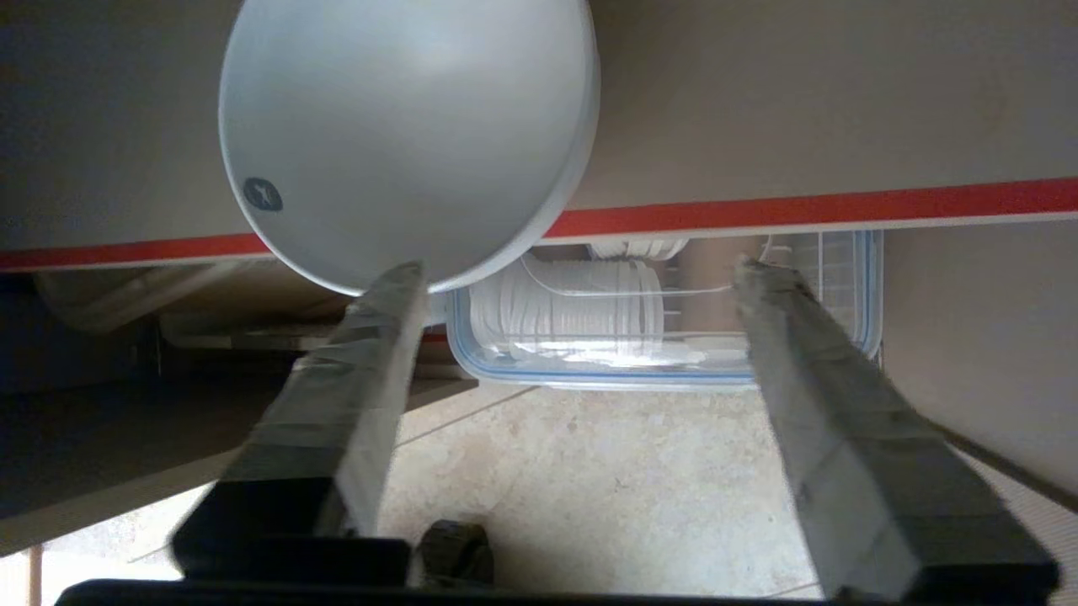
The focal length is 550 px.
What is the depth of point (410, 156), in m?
0.199
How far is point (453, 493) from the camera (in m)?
0.743
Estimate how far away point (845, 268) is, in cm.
35.1
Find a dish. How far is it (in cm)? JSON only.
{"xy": [404, 143], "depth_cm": 19.9}
